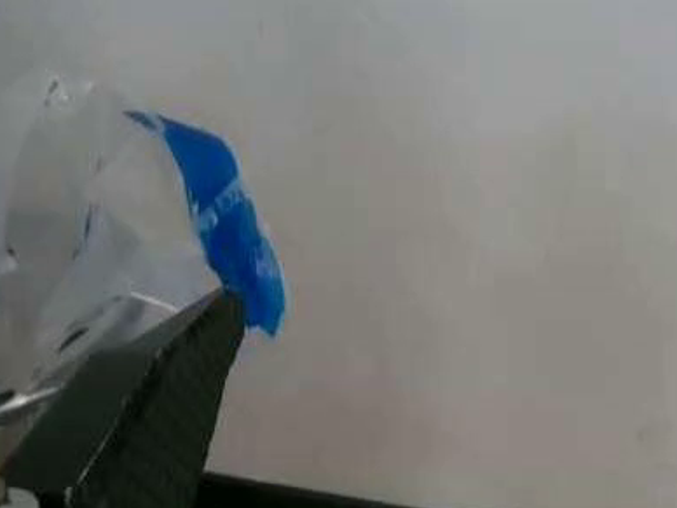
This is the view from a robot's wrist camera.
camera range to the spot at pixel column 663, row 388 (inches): 20
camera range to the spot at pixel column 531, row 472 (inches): 23
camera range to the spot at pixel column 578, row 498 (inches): 23
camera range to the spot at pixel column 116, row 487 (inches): 3
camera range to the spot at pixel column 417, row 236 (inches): 22
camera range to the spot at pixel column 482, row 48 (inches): 19
